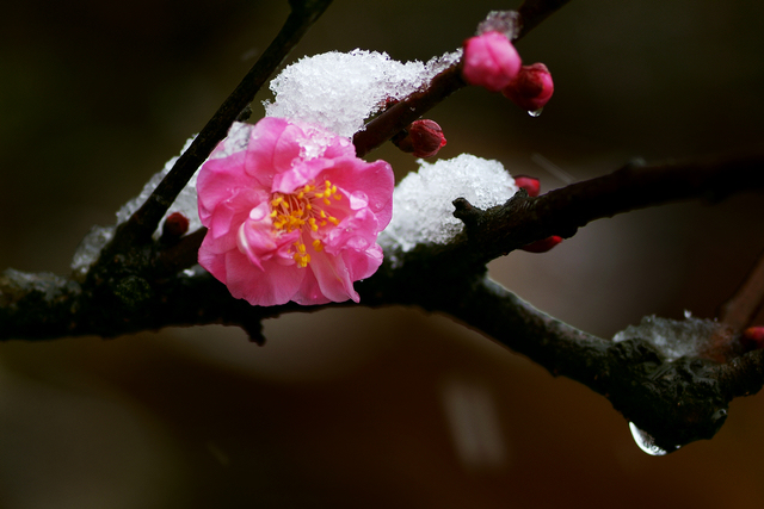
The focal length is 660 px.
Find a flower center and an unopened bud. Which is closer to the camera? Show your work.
Flower center: at (305, 216), depth ≈ 9.3 cm
Unopened bud: at (490, 61), depth ≈ 7.3 cm
Compare the depths: 7.3 < 9.3
Closer: unopened bud
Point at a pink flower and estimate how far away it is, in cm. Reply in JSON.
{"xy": [290, 215], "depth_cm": 9.2}
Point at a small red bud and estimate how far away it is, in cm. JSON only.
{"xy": [420, 138], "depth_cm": 9.0}
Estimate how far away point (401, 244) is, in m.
0.114
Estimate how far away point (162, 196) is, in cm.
9.4
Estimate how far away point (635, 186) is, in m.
0.070
